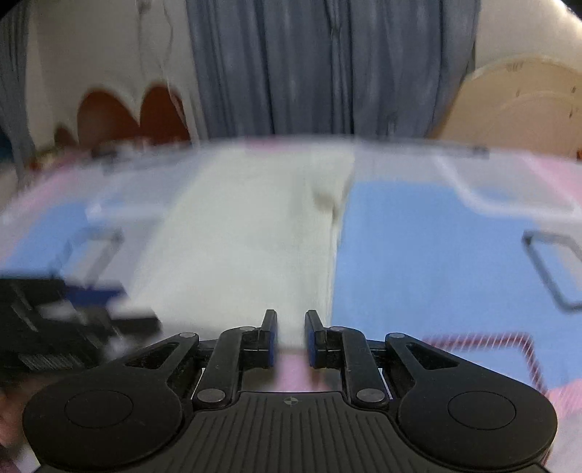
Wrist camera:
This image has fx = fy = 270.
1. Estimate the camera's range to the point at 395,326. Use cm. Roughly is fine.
17
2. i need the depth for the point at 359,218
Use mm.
261
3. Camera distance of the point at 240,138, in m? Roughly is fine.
1.21
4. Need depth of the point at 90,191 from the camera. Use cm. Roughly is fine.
43
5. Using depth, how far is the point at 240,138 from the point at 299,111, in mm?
311
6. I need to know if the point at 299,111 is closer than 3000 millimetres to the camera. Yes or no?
Yes.
